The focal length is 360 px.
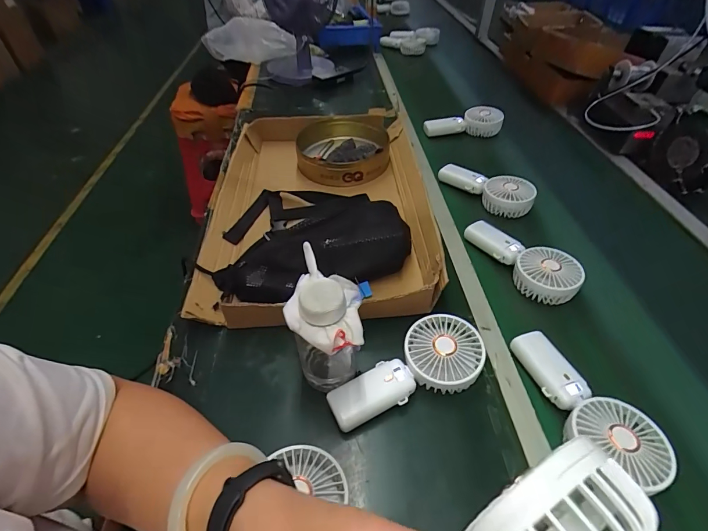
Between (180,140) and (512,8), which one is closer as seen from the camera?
(180,140)

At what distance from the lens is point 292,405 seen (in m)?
0.410

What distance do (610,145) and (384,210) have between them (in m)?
0.592

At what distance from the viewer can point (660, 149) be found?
0.753 meters

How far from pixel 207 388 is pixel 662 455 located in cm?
47.4

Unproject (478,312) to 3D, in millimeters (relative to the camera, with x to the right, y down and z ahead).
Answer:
(177, 67, 514)

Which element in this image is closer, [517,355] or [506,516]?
[506,516]

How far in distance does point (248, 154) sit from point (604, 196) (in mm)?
651

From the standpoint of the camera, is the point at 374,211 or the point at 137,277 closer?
the point at 374,211

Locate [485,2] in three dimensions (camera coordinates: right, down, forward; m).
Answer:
(0.514, -1.030, 1.409)

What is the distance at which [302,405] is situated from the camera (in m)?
0.410

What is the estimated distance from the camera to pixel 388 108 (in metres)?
0.929

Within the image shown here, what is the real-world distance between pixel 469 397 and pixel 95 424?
35.5 cm

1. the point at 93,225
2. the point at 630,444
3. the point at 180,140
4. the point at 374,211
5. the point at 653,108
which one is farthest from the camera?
the point at 93,225

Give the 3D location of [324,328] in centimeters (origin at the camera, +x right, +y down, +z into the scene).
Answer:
(-2.7, 5.8, 33.1)

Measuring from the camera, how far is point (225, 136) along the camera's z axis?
1236 millimetres

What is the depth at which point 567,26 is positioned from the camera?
1064 mm

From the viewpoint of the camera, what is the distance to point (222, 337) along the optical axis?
464 millimetres

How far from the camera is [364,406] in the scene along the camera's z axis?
383 millimetres

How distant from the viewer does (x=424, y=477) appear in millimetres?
377

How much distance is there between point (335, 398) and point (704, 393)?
0.441m

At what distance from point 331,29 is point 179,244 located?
1.055 meters

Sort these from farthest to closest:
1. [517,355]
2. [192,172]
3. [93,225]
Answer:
[93,225], [192,172], [517,355]
